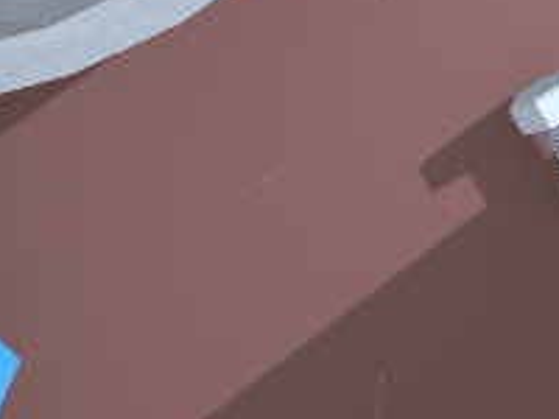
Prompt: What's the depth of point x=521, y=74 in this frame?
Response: 15.9cm, roughly.

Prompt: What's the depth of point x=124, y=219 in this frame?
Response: Its depth is about 15.8cm.

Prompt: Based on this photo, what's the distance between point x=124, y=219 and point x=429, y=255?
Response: Roughly 4.8cm in a straight line.

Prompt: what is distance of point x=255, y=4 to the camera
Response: It's 15.3cm away.

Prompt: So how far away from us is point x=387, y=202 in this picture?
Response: That's 16.2cm.

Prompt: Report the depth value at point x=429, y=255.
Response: About 16.4cm from the camera.

